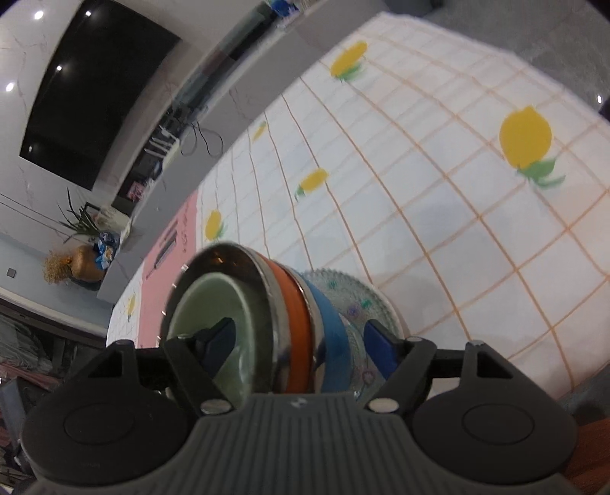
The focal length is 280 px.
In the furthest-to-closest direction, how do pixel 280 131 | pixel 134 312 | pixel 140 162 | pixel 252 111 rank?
pixel 140 162
pixel 252 111
pixel 134 312
pixel 280 131

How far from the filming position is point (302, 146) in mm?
355

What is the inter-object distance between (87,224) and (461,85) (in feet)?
7.752

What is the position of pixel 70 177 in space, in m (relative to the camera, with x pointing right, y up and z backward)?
(-1.557, 0.540, -1.419)

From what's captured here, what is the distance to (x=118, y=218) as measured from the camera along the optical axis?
1.849 metres

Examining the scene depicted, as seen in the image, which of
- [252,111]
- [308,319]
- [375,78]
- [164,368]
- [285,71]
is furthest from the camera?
[252,111]

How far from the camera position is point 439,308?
0.565ft

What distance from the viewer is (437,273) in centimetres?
18.2

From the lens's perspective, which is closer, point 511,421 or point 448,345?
point 511,421

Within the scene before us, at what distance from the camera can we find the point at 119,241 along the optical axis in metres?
1.876

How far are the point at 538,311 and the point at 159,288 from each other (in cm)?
60.7

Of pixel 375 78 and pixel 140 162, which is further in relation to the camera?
pixel 140 162

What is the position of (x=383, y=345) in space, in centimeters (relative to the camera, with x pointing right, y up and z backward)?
(3.2, -3.4, -10.4)

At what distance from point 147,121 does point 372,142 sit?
67.21 inches

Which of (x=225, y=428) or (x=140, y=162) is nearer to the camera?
(x=225, y=428)

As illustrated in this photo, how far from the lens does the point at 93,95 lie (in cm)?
110.7

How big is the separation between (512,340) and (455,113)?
197mm

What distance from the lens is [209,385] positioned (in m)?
0.065

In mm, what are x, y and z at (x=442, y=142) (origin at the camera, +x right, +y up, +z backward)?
(123, 98, -212)

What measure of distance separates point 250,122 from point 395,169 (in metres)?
1.376

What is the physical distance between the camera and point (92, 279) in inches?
79.26

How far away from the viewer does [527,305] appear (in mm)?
129

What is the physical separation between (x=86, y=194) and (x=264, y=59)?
1566 millimetres
